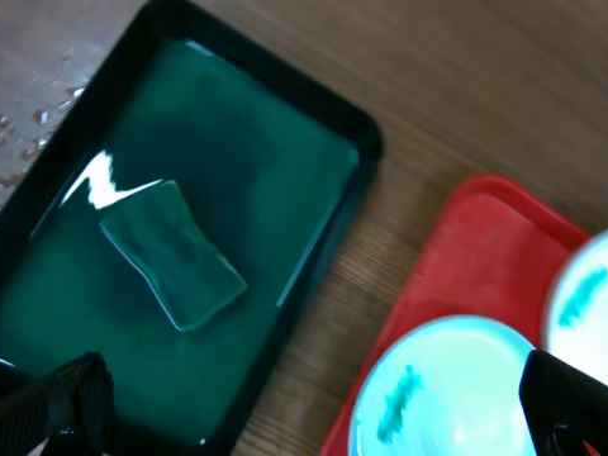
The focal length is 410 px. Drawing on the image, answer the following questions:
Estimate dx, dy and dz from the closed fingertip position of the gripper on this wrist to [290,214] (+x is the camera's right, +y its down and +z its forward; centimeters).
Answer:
(-1.2, -4.4, 21.4)

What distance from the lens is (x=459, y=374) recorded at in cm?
32.5

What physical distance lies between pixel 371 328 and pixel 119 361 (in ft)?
0.595

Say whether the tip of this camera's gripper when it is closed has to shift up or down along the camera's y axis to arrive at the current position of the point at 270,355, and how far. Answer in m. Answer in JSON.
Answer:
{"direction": "down", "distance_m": 0.058}

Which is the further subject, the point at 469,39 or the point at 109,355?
the point at 469,39

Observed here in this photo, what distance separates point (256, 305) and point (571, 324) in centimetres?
27.1

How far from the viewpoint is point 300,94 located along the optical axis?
0.983 feet

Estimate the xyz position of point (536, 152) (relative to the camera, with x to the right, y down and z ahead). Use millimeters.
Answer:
(211, -69, 366)

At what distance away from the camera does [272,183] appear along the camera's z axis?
1.010ft

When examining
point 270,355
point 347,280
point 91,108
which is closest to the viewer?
point 91,108

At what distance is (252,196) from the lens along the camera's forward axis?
304mm

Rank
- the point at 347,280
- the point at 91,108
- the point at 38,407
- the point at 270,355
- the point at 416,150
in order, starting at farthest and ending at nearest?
the point at 416,150 > the point at 347,280 > the point at 270,355 > the point at 91,108 > the point at 38,407

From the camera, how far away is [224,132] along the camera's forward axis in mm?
304

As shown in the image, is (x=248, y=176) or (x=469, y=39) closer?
(x=248, y=176)

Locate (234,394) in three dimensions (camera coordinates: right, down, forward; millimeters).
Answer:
(-48, 117, 290)

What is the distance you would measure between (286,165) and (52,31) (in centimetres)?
18.6

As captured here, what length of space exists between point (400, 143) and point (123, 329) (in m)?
0.251

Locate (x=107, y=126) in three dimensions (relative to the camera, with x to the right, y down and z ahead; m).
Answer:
(-0.136, -0.071, 0.288)

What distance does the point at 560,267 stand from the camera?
14.04 inches

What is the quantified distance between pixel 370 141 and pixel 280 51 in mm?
104

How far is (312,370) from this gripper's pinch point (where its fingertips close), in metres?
0.224

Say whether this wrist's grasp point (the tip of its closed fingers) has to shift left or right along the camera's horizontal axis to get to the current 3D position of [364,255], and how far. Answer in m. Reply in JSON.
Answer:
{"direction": "right", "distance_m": 0.045}

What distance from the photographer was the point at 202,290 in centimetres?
29.1

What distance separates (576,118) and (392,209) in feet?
0.699

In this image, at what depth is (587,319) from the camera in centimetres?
34.9

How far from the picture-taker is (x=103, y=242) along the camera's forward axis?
0.921 feet

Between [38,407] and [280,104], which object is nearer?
[38,407]
